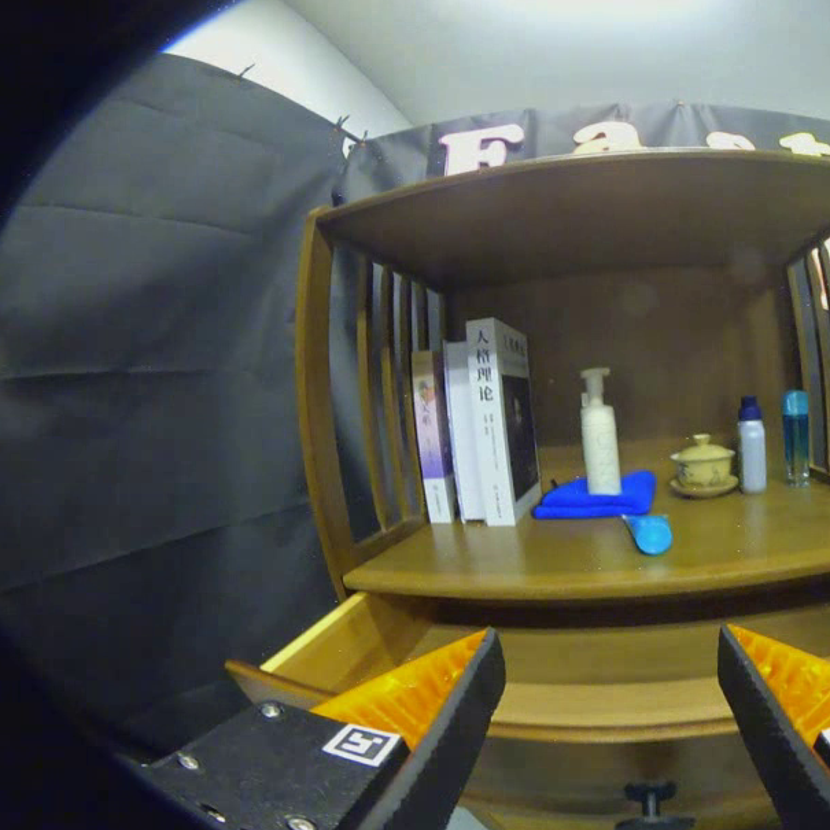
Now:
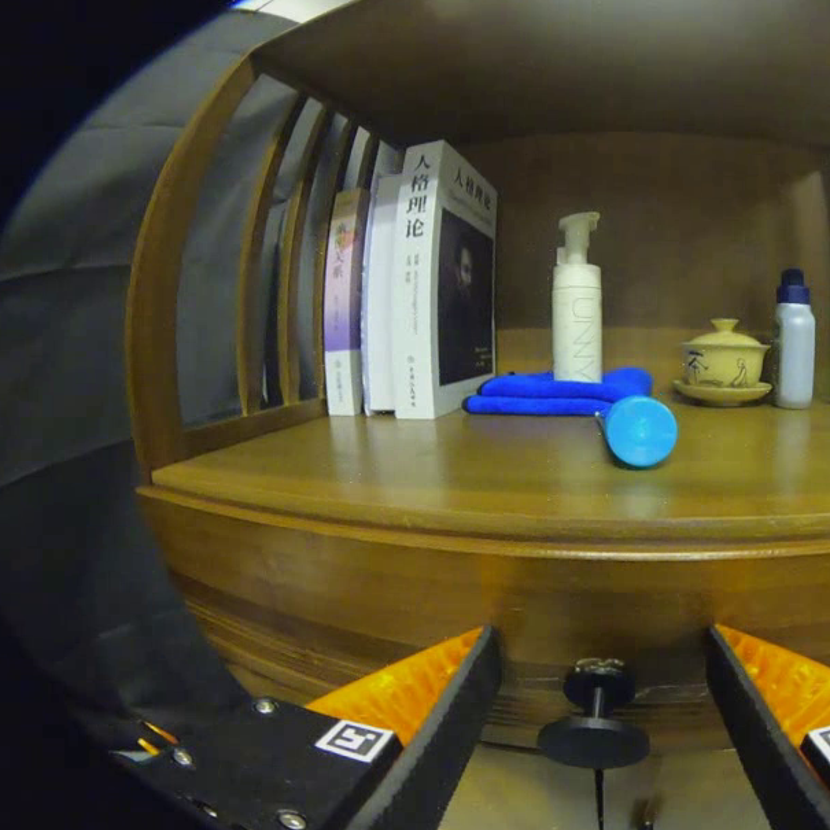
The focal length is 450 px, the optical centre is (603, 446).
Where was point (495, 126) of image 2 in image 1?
[515, 278]
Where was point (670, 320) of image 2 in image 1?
[664, 431]
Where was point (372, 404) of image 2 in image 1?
[466, 515]
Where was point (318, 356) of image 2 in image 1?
[417, 477]
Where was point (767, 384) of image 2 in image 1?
[736, 479]
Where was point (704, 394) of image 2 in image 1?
[692, 492]
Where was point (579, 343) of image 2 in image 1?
[603, 464]
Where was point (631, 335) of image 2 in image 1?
[637, 446]
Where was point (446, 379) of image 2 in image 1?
[518, 496]
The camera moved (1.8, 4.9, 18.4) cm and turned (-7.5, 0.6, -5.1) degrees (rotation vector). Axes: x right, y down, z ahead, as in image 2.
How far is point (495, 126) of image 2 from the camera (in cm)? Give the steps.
In image 1: (515, 278)
Lens distortion: too large to triangulate
Depth by eye ≈ 36.9 cm
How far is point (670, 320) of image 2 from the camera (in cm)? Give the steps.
In image 1: (664, 431)
Lens distortion: too large to triangulate
Depth by eye ≈ 45.4 cm
